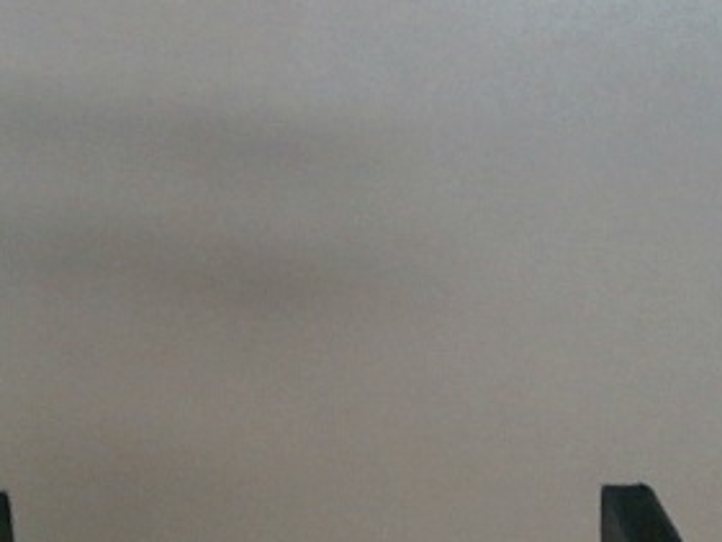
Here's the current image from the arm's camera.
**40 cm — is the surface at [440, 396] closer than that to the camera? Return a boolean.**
False

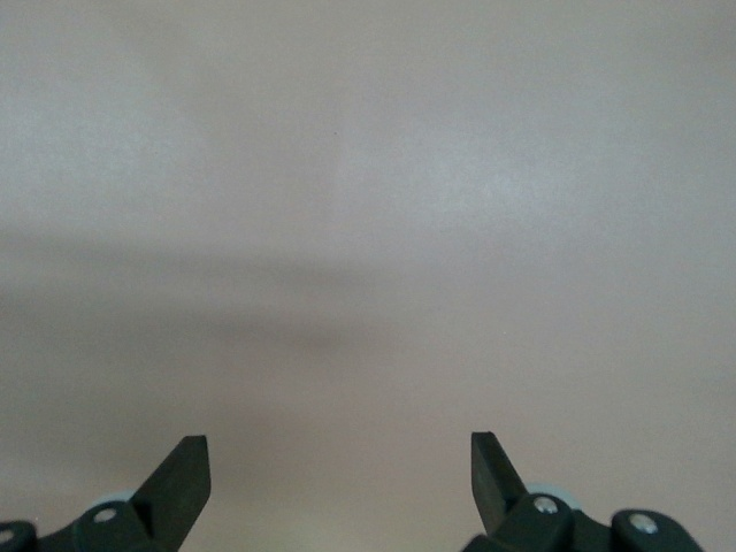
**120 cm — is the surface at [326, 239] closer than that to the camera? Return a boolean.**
True

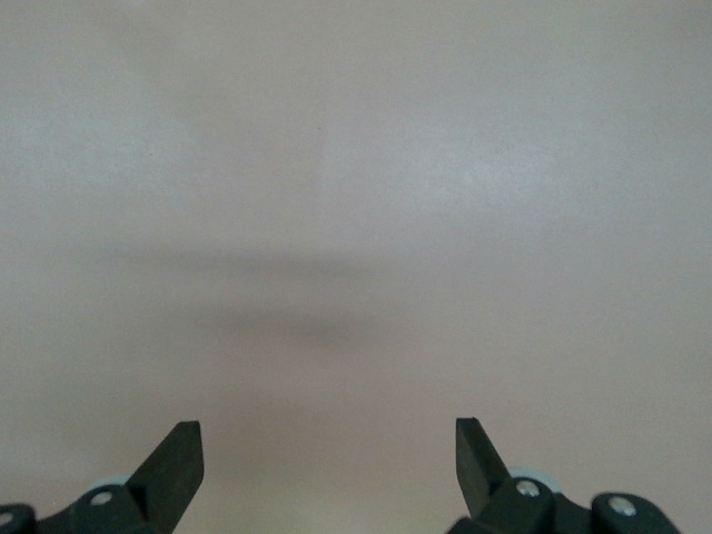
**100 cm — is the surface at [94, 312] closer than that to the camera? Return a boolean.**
True

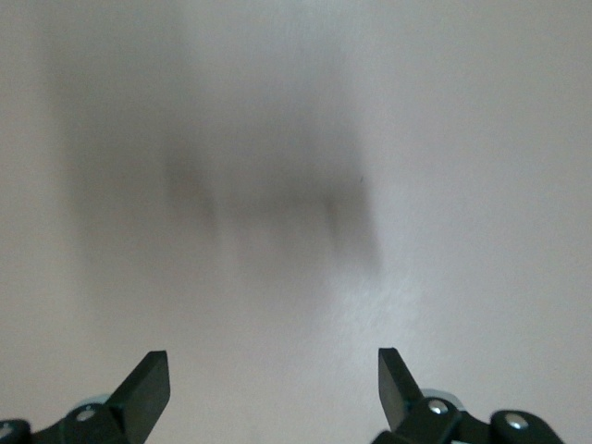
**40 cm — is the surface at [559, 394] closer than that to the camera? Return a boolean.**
True

